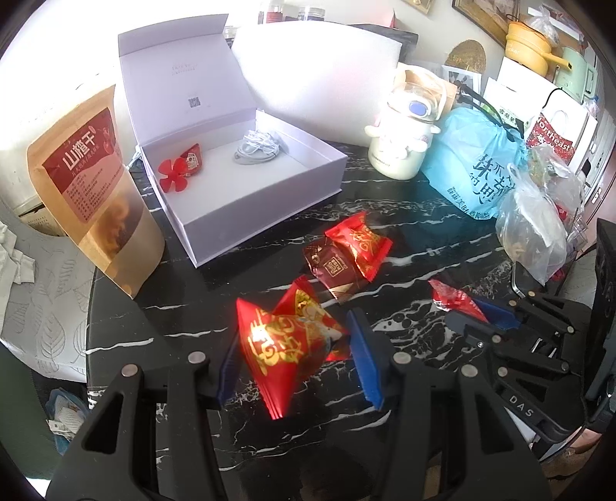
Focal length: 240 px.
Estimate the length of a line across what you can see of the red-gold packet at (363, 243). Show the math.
True size ≈ 6.2 cm
Edge pixels: (343, 220), (381, 262)
Size in pixels = √((381 − 343)² + (262 − 220)²) = 57 px
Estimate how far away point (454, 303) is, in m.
0.150
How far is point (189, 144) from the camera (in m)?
0.338
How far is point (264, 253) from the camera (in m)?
0.250
